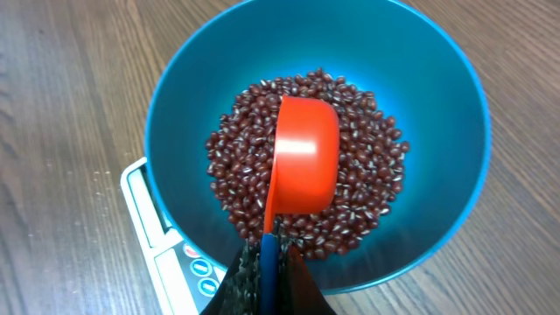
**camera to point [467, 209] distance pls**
approximately 11.4 centimeters

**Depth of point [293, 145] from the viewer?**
approximately 12.8 centimeters

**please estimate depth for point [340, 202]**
approximately 17.0 centimeters

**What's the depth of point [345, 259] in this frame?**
approximately 15.4 centimeters

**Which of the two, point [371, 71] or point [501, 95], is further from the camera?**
point [501, 95]

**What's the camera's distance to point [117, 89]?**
approximately 28.7 centimeters

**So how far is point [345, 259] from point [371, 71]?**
approximately 12.5 centimeters

